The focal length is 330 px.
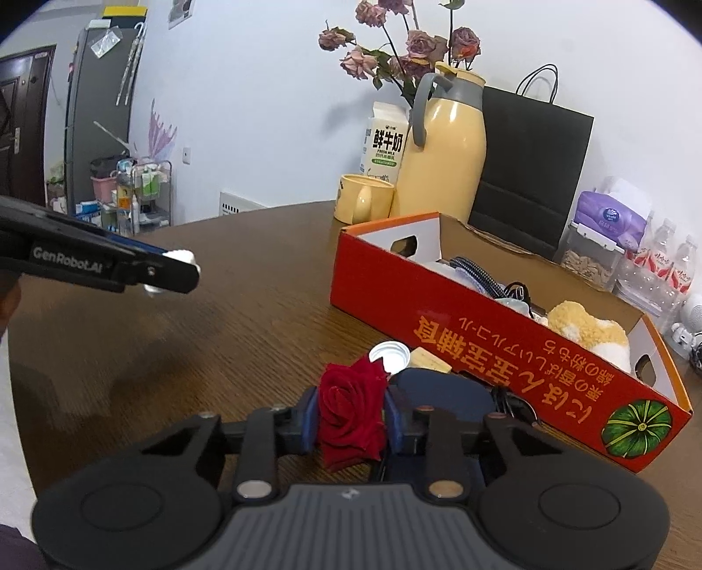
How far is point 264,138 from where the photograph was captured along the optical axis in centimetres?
100.6

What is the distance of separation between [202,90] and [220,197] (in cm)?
56.8

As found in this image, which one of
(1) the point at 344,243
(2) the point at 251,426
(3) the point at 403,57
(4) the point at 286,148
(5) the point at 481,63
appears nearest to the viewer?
(2) the point at 251,426

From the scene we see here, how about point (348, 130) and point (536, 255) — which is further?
point (348, 130)

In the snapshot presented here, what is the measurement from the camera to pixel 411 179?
495mm

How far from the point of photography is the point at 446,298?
0.741 feet

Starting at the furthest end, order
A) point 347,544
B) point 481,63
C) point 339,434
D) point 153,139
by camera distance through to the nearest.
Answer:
1. point 153,139
2. point 481,63
3. point 339,434
4. point 347,544

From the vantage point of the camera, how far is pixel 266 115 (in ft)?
3.165

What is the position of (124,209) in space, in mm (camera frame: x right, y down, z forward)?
(-1274, -599, 1426)

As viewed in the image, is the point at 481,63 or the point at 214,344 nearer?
the point at 214,344

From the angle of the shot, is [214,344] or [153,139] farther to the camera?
[153,139]

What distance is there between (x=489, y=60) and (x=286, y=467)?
826 mm

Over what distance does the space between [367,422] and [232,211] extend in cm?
129.6

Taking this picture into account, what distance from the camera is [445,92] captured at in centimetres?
42.1

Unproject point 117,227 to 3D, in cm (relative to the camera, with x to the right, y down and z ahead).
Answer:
(-143.8, -54.4, 156.8)

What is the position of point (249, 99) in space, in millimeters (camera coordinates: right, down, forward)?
(-387, -815, 984)

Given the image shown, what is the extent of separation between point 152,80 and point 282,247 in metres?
2.124

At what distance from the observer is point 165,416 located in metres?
0.163

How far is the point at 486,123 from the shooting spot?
0.514 meters

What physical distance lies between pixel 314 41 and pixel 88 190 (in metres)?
2.091

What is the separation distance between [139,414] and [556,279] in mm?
451

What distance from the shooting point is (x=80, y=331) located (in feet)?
0.656

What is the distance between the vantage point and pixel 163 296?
0.869 feet
